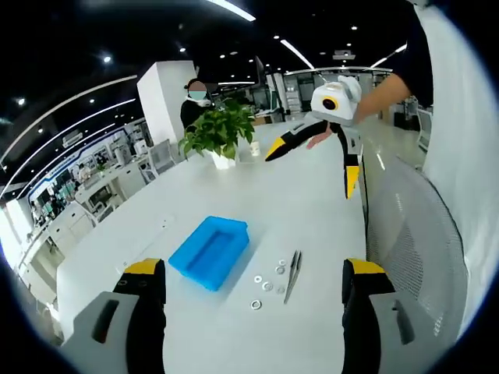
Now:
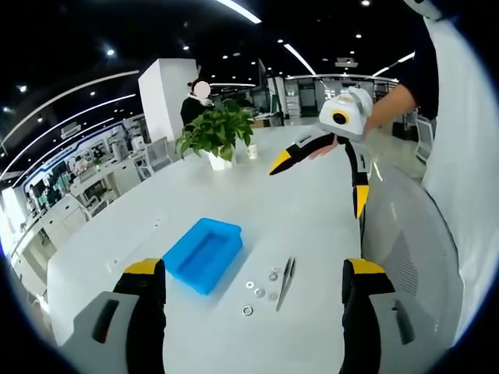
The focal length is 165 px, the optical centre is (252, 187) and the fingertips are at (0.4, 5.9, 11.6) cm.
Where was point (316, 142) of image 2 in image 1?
[310, 130]
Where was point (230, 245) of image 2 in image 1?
[237, 241]
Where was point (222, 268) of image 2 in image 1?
[230, 264]
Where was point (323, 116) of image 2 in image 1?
[314, 103]
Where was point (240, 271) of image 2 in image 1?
[248, 266]
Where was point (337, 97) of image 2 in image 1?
[326, 84]
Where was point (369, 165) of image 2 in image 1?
[360, 148]
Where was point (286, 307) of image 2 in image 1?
[294, 300]
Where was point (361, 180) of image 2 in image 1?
[351, 161]
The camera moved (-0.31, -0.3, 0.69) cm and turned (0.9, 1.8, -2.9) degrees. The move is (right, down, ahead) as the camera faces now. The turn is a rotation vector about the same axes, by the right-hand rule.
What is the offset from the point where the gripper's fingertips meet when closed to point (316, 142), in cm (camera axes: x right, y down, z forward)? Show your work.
Same point in image 1: (310, 130)
Lens distortion: small
Without the rotation = (310, 130) rotated by (-0.9, -1.8, 2.9) degrees = (307, 136)
Shift in x = 307 - 316 = -9 px, too small to triangulate
Estimated depth ≈ 26.9 cm
Right of the camera ≈ 11.3 cm
Down from the camera ≈ -7.9 cm
Offset = (right, down, depth) - fingertips = (11.3, -7.9, 26.9) - (0.4, 5.9, 11.6) = (10.9, -13.8, 15.3) cm
Between the fingers? no
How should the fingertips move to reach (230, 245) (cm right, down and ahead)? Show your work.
Same point in image 1: (237, 241)
Lens distortion: small
Without the rotation = (237, 241) rotated by (-0.9, -1.8, 2.9) degrees = (229, 243)
Shift in y = 243 - 245 = -2 px, too small to triangulate
Estimated depth ≈ 32.3 cm
Right of the camera ≈ -4.6 cm
Down from the camera ≈ 11.8 cm
Offset = (right, down, depth) - fingertips = (-4.6, 11.8, 32.3) - (0.4, 5.9, 11.6) = (-5.0, 5.9, 20.7) cm
Between the fingers? no
